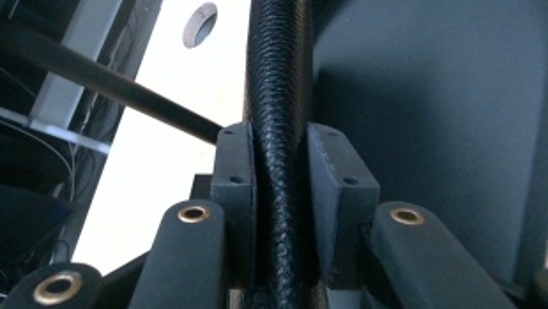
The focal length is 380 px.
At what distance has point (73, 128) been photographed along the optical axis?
1.320 meters

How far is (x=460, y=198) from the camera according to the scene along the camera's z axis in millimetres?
185

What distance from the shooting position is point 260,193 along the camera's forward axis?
9.5 cm

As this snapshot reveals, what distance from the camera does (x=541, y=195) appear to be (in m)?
0.168

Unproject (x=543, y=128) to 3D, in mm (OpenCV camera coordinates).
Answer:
(115, -12, 174)

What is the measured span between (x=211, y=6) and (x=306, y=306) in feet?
1.094

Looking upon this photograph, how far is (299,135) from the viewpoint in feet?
0.339

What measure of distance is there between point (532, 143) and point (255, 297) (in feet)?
0.494

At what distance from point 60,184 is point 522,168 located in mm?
1664

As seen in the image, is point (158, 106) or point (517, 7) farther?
point (517, 7)

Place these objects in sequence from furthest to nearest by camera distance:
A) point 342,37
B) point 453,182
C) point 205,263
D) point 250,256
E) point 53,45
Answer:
1. point 342,37
2. point 453,182
3. point 53,45
4. point 250,256
5. point 205,263

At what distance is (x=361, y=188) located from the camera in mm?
77

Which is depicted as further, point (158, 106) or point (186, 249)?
point (158, 106)

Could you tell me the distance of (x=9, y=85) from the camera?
122.4cm

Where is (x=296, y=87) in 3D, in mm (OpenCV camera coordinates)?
(6, -20, 114)

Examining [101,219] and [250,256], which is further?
[101,219]

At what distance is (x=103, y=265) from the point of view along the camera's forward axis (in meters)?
0.336

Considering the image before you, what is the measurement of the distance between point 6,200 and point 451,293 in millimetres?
1423

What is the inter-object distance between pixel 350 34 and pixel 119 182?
0.252 m

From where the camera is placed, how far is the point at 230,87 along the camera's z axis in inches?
12.10

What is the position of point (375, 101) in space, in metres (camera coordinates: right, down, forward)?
(0.058, -0.031, 0.225)

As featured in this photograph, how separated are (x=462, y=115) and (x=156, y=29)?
33.0 centimetres

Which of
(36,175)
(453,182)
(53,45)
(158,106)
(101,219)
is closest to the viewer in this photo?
(53,45)
